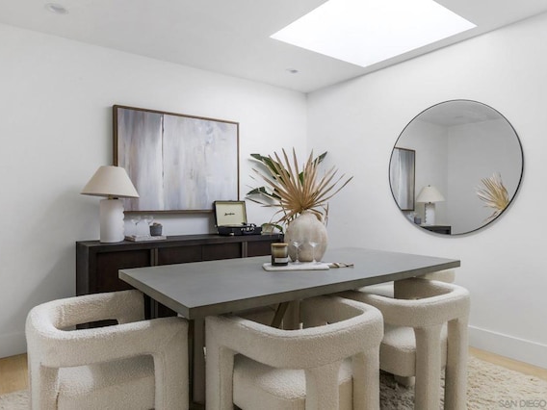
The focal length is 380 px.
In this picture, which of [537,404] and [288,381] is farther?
[537,404]

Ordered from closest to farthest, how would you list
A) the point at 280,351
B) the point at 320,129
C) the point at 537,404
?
the point at 280,351
the point at 537,404
the point at 320,129

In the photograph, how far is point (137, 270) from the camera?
73.9 inches

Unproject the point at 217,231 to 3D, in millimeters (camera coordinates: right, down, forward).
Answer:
(-567, 266, 3798)

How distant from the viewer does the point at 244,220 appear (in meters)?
3.96

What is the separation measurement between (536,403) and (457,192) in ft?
5.33

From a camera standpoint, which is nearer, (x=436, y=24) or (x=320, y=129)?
(x=436, y=24)

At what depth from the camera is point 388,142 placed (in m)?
3.80

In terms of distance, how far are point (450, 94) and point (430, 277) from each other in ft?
5.85

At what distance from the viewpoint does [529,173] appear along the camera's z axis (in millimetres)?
2818

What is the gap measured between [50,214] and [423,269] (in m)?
2.77

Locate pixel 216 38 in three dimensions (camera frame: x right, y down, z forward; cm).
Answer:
(-47, -137, 311)

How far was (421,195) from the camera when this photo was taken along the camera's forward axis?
3.50 m

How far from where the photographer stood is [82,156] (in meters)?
3.14

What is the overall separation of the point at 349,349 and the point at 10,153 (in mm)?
2875

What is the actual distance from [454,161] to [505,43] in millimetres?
948

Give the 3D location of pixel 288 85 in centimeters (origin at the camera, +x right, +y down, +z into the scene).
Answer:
(17, -137, 436)

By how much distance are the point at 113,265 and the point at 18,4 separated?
191 centimetres

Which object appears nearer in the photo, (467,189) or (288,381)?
(288,381)

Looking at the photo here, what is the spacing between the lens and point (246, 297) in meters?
1.36

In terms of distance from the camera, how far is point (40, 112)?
296 centimetres

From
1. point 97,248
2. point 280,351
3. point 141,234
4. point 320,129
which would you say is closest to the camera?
point 280,351

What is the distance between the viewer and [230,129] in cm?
397
